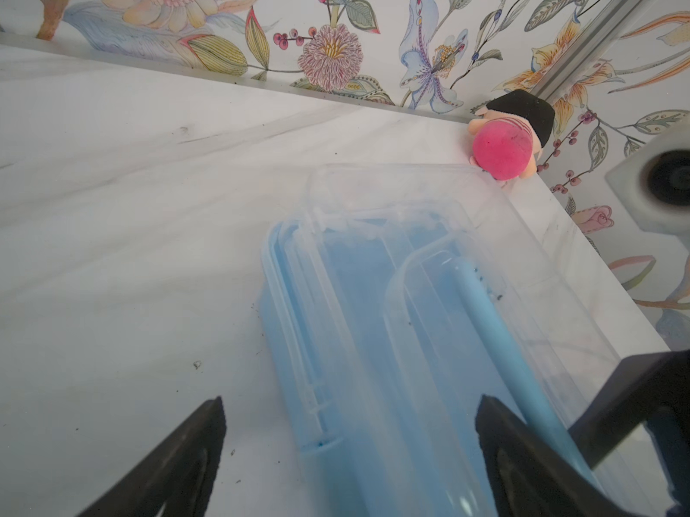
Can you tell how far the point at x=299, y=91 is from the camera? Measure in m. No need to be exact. 0.40 m, roughly.
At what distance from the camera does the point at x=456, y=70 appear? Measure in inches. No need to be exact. 19 in from the camera.
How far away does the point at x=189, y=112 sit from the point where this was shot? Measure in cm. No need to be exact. The point at x=189, y=112 sits about 28 cm away.
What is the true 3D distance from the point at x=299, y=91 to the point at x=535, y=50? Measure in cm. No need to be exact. Around 44 cm.
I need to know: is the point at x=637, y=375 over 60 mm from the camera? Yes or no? yes
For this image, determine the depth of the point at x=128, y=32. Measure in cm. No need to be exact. 30 cm, roughly.
